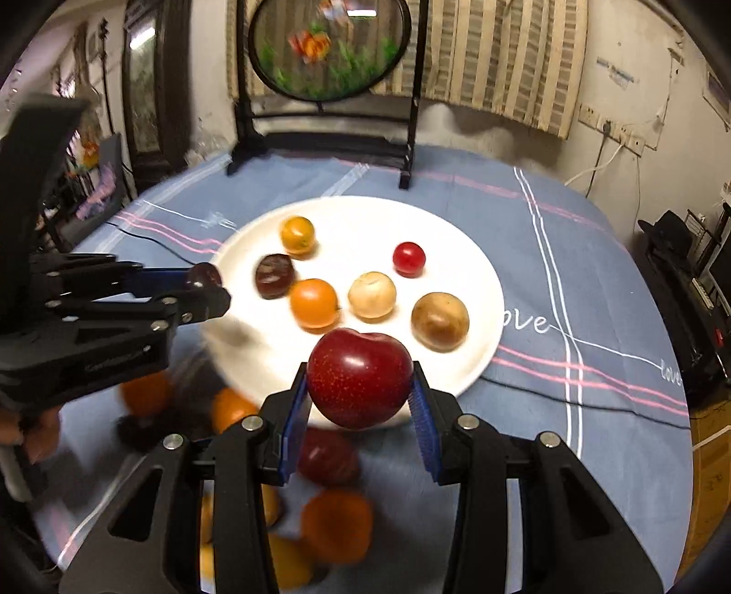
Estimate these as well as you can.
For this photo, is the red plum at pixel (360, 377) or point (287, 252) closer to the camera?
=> The red plum at pixel (360, 377).
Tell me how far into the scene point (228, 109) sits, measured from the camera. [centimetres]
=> 109.7 cm.
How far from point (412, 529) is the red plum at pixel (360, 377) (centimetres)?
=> 11.7 cm.
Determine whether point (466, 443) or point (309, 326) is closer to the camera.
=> Point (466, 443).
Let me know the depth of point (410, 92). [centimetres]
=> 76.7 cm.
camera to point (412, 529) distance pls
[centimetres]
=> 12.2 cm.
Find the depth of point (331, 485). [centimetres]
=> 12.8 cm.
